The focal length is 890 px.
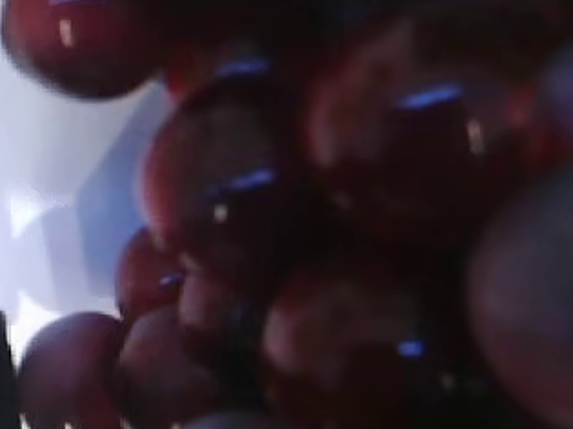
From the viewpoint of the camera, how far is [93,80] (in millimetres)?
93

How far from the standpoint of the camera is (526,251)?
0.244 ft

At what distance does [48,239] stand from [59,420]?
0.090ft

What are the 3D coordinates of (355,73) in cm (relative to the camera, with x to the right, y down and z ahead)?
(0.6, -1.3, 8.2)

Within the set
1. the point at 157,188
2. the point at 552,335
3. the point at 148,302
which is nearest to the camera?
the point at 552,335

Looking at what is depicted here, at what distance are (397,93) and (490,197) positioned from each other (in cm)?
1.2

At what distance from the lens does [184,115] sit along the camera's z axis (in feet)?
0.31

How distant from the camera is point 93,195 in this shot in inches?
5.07

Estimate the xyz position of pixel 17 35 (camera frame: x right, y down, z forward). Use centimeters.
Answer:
(-2.8, -1.8, 9.0)

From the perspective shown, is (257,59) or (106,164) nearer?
(257,59)

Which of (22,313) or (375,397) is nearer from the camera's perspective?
(375,397)

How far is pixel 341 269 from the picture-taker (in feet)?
0.29

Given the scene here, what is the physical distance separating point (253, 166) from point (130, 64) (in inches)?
0.68

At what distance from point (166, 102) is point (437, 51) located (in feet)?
0.17

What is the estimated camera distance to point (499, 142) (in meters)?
0.08

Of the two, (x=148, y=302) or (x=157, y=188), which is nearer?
(x=157, y=188)

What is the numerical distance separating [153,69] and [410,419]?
0.04 meters

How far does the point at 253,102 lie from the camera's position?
0.09m

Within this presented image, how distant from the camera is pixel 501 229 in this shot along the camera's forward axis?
3.05 inches

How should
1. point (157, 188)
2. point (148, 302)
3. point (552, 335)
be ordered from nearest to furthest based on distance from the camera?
point (552, 335) < point (157, 188) < point (148, 302)

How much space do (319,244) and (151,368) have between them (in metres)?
0.03

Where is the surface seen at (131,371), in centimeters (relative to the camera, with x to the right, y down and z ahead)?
(-1.9, 1.9, 10.9)

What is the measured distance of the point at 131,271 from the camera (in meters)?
0.12
